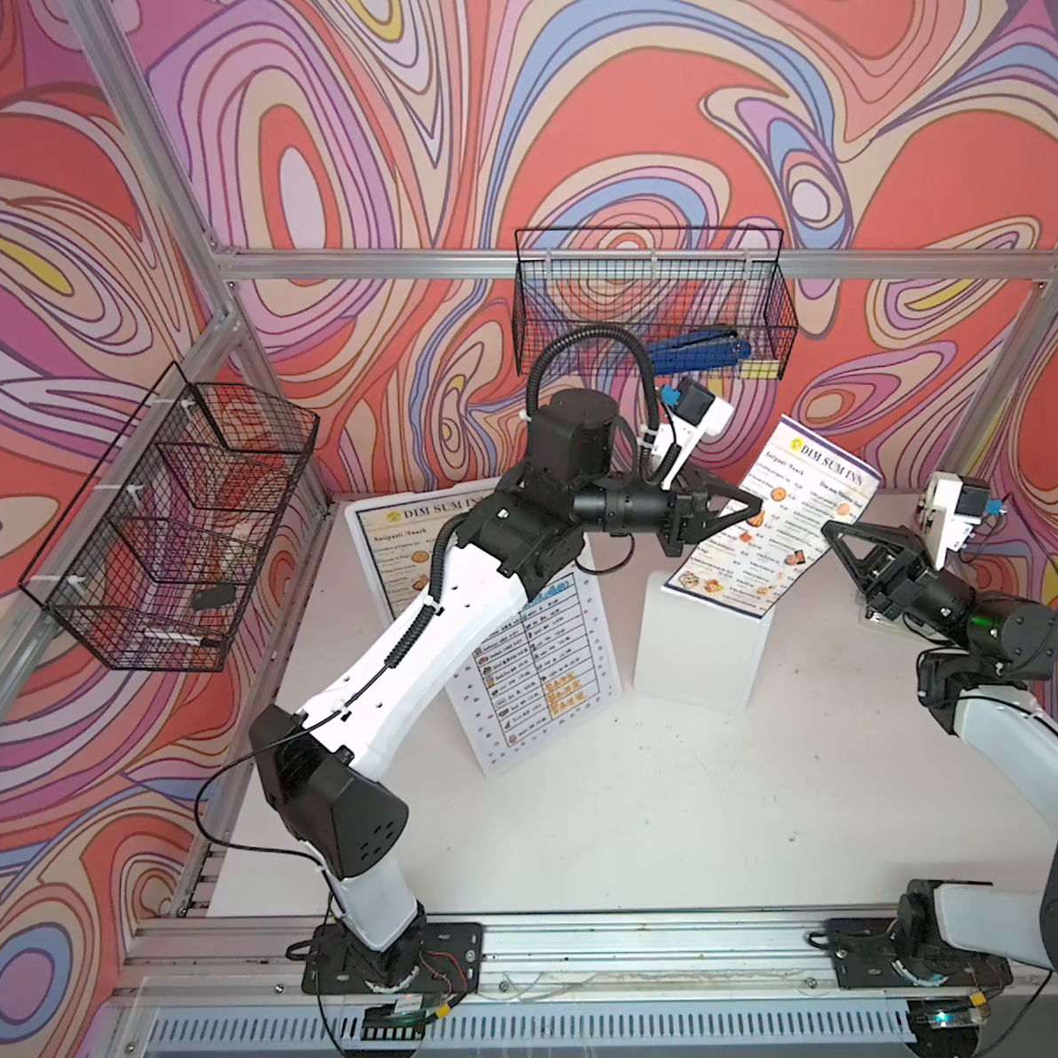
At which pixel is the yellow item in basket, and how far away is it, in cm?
(752, 368), 85.5 cm
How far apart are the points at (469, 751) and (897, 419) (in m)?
0.913
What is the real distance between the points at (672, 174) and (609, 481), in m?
0.535
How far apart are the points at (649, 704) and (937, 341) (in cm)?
73.1
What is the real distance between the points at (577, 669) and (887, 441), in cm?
72.9
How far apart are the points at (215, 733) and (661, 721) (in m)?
0.656
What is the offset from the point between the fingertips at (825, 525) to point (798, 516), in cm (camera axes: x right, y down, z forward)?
-3.4, -0.8, -1.9
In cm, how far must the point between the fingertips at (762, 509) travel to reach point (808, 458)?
6.6
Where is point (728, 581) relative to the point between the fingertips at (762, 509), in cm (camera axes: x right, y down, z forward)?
-2.0, 7.1, 5.9
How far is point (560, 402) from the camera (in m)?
0.524
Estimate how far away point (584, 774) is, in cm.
91.1
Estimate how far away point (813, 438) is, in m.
0.608
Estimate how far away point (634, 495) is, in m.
0.571
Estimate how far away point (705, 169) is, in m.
0.856
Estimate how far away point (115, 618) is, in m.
0.700
